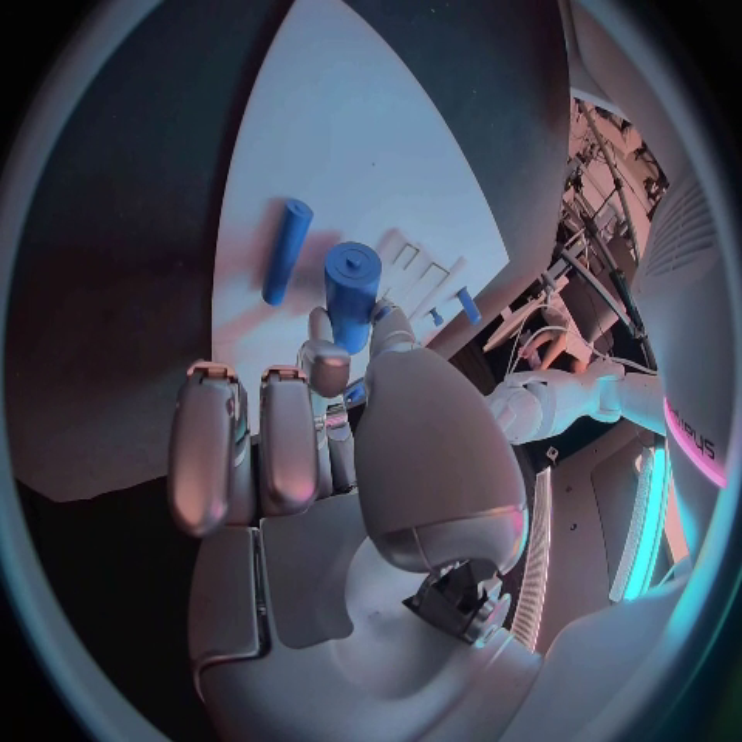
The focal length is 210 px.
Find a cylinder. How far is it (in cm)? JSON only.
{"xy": [297, 217], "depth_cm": 8.3}
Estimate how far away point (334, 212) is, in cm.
10.2
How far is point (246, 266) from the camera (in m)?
0.10
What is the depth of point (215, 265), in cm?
8.8
